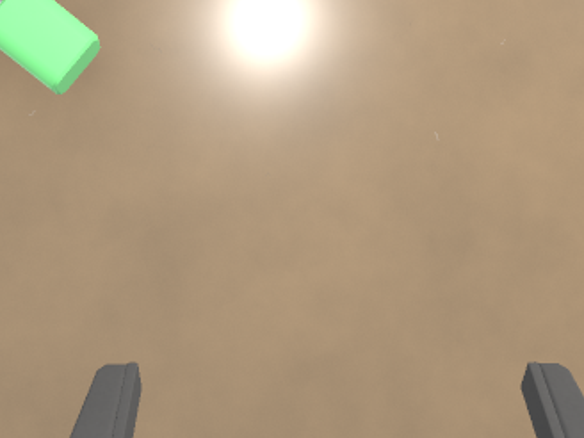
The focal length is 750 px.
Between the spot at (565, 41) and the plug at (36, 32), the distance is 26.6cm.
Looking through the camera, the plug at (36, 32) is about 32.4cm away.
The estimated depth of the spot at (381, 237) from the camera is 38.1cm.
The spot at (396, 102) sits 38.2cm from the camera.
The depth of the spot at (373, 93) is 37.9cm.
